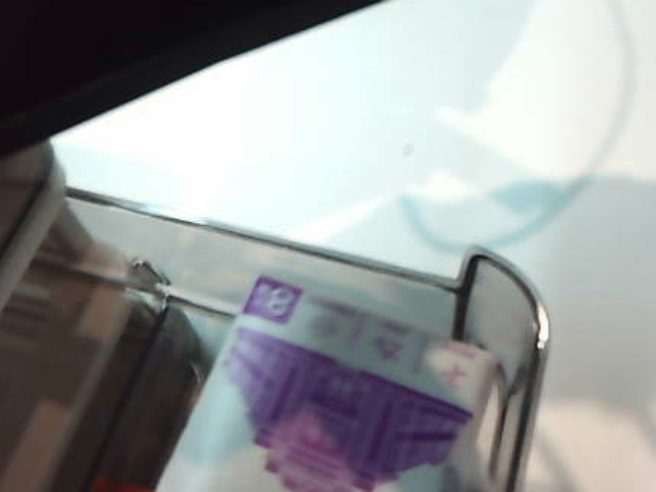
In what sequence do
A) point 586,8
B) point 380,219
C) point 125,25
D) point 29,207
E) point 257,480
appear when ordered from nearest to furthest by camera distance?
point 125,25 → point 257,480 → point 29,207 → point 380,219 → point 586,8

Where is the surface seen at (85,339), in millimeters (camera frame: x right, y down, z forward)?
(-64, 25, 181)

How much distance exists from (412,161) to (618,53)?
98mm

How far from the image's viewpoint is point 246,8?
9.4 centimetres

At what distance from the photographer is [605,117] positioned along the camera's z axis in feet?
0.894

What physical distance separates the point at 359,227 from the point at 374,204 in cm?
1.2

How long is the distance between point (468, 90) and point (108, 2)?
217mm

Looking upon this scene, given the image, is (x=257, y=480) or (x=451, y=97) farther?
(x=451, y=97)

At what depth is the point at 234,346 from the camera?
13.7cm

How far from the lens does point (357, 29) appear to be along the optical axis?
31.2cm

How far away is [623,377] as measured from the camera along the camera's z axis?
22.2 centimetres

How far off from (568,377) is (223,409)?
0.437 feet

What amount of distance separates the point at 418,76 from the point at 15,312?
0.642 ft

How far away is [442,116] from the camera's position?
281 millimetres

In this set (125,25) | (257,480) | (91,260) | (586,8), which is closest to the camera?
(125,25)

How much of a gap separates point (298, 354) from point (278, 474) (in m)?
0.022

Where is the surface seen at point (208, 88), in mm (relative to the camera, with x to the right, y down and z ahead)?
(-53, -70, 303)

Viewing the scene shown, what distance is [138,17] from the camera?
9.2 cm

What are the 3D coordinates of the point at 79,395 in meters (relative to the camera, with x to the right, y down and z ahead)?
(-0.066, 0.040, 0.182)

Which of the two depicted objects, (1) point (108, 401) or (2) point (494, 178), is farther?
(2) point (494, 178)

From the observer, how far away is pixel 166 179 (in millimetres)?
279

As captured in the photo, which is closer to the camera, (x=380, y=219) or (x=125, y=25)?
(x=125, y=25)

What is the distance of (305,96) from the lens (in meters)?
0.294
